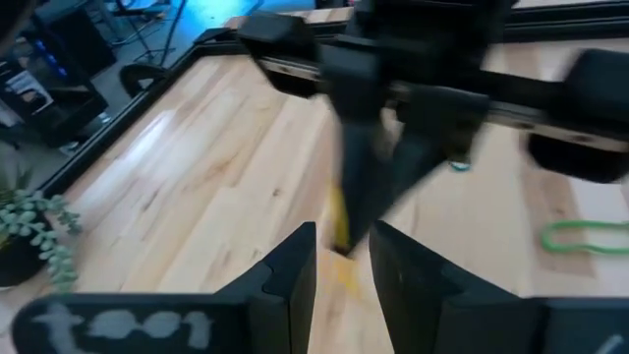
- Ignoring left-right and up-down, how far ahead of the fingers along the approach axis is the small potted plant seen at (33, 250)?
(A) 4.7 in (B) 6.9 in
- B
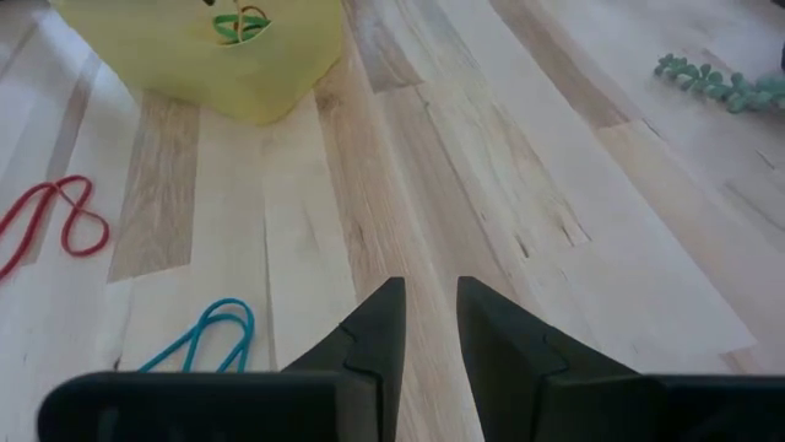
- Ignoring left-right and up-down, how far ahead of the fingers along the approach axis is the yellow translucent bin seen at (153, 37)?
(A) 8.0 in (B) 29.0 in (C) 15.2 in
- A
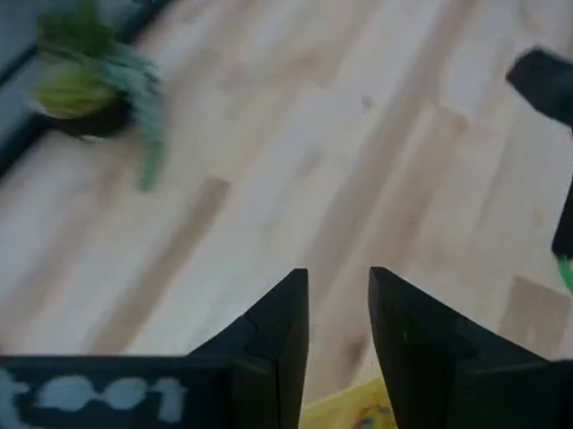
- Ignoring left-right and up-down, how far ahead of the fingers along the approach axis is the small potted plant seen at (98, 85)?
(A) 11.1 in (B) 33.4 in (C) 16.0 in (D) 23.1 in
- A
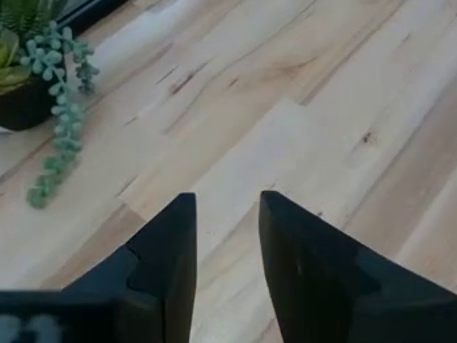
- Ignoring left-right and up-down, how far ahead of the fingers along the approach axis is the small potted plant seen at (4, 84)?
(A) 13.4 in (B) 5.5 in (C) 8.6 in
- C
